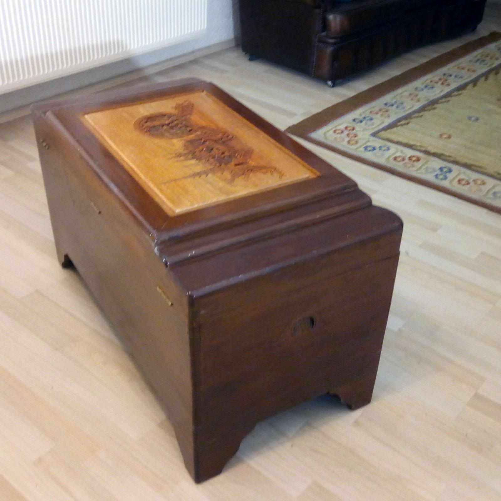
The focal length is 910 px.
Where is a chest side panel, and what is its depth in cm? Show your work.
Location: (120, 275)
Opposite edges: (40, 117), (190, 453)
Span in pixels = √((190 - 40)² + (453 - 117)²) = 368 px
True span ≈ 87.3 cm
Distance from the camera = focal length × true span / span in pixels = 910 × 87.3 / 368 = 215.9 cm
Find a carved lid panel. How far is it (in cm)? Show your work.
Location: (194, 150)
Opposite edges: (84, 122), (314, 176)
Span in pixels = √((314 - 84)² + (176 - 122)²) = 236 px
True span ≈ 56.8 cm
Distance from the camera = focal length × true span / span in pixels = 910 × 56.8 / 236 = 219.0 cm
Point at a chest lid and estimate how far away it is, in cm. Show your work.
Location: (199, 164)
Opposite edges: (44, 111), (367, 204)
Span in pixels = √((367 - 44)² + (204 - 111)²) = 336 px
True span ≈ 79.0 cm
Distance from the camera = focal length × true span / span in pixels = 910 × 79.0 / 336 = 214.0 cm
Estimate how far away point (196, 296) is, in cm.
180.3
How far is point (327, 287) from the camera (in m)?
1.978
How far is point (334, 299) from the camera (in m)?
2.009
